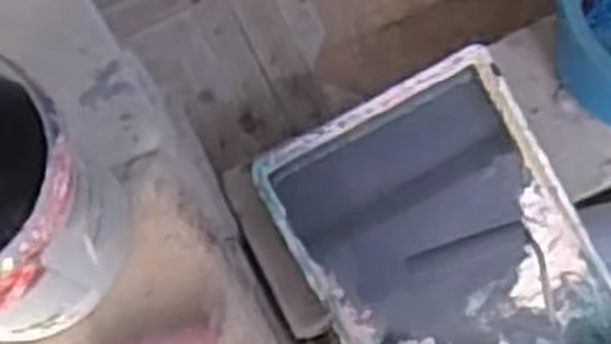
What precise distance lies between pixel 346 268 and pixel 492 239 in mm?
162

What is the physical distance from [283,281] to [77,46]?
0.384 m

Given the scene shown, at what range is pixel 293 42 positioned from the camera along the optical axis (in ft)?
4.360

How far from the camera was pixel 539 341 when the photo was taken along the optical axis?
1.071 m

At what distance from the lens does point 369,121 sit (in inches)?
44.28

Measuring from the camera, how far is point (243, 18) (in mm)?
1346

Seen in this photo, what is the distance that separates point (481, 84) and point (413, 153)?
0.349 feet

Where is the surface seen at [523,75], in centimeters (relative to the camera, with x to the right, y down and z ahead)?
(24.8, -11.1, 116.3)

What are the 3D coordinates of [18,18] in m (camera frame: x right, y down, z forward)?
(-0.241, -0.129, 0.934)

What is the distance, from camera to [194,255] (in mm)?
846

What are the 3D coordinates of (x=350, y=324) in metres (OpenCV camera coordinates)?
(0.048, 0.162, 1.092)

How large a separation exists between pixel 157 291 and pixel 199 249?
0.047m

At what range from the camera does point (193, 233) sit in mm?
849

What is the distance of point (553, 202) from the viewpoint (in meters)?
1.080

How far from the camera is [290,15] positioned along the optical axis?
134.1 centimetres

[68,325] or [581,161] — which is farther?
[581,161]

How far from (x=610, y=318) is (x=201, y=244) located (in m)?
0.463

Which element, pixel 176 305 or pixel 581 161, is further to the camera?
pixel 581 161

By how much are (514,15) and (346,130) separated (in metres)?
0.338

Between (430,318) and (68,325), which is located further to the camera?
(430,318)

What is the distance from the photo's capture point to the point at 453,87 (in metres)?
1.150
